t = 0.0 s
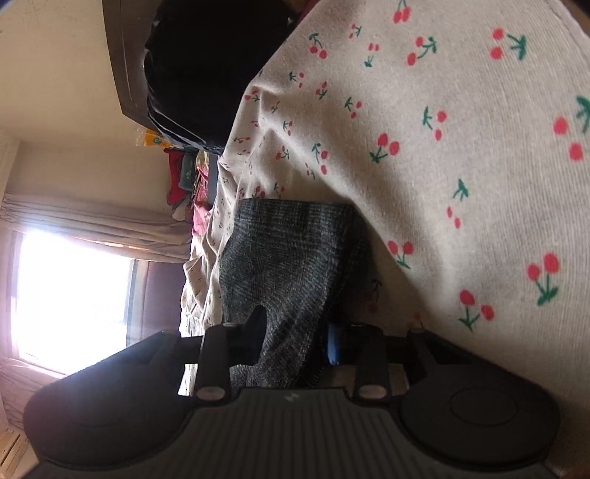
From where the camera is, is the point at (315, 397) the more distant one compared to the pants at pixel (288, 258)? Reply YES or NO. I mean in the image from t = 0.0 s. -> NO
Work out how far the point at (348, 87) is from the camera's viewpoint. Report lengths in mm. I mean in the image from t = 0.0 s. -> 120 mm
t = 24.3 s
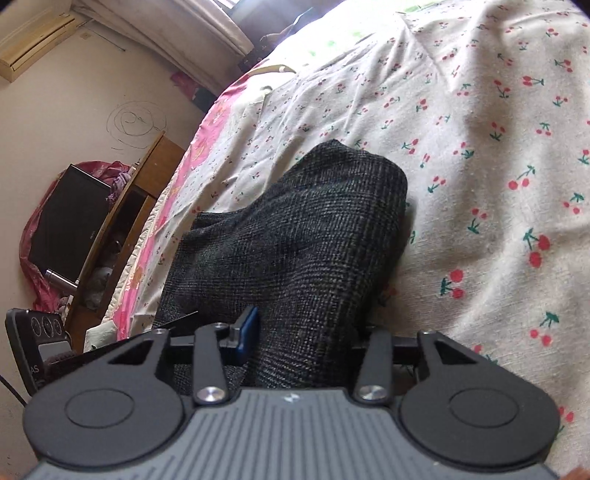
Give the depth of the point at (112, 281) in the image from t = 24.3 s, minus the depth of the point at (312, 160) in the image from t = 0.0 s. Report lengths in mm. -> 863 mm
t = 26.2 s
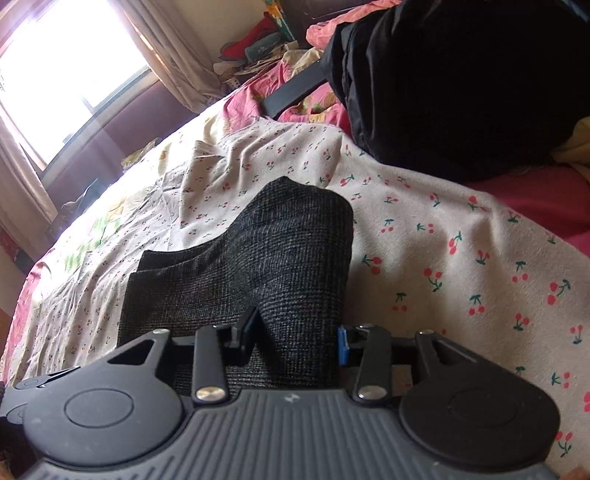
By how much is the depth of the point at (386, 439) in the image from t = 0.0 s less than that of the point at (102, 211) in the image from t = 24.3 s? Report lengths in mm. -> 1260 mm
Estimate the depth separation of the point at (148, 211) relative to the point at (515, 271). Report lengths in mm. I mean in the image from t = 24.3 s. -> 1101 mm
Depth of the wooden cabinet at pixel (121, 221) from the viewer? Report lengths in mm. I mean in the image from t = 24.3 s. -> 1166 mm
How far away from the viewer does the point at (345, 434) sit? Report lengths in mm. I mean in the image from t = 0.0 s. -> 43 mm
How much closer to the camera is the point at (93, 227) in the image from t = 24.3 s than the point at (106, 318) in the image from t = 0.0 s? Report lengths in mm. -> 814 mm
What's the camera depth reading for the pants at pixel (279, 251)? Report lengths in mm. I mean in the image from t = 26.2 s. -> 146 mm
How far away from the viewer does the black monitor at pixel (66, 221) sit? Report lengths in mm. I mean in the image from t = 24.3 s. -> 1142 mm
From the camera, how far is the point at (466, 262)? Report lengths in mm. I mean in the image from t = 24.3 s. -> 102 mm
